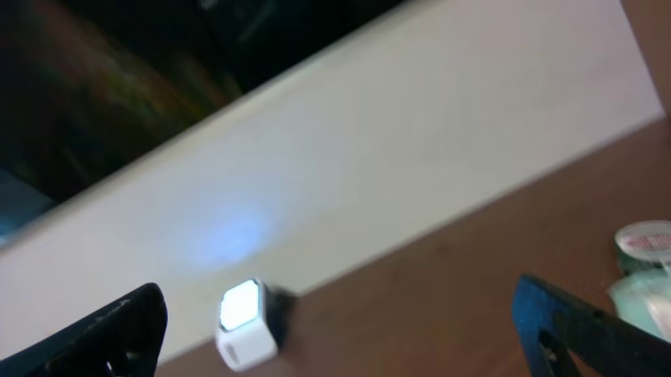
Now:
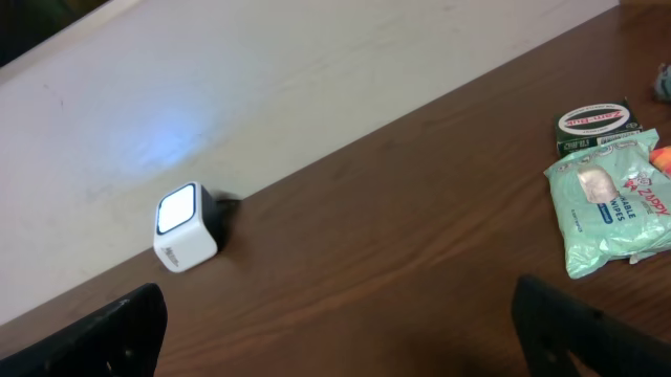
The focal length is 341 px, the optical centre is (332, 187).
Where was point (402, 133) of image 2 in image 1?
[454, 237]
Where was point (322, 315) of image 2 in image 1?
out of view
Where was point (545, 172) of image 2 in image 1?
[607, 290]
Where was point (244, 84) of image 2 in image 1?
[307, 191]
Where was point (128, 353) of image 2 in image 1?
on the gripper
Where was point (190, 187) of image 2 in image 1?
[253, 285]
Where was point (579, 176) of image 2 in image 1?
[650, 306]
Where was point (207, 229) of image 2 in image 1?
[268, 329]
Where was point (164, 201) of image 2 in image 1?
[226, 293]
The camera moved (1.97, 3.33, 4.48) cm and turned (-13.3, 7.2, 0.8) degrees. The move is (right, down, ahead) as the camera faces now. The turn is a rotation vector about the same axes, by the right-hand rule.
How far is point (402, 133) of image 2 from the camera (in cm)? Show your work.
Match in image 1: (454, 237)
Lens distortion: small
Without the rotation = (454, 237) rotated by (13.3, -7.2, -0.8) degrees = (407, 156)
Parallax in y = 156 - 133 = 23 px
Pixels from centre = 156 - 187 = -31 px
Depth = (focal length * move down - pixels from centre * move ahead) / parallax = (341 * 3.33 - (-31) * 4.48) / 23 = (1135.53 - (-138.88)) / 23 = 1274.41 / 23 = 55.4 cm
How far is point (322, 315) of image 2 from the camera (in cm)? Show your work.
Match in image 1: out of view, so can't triangulate
Depth ≈ 32.8 cm
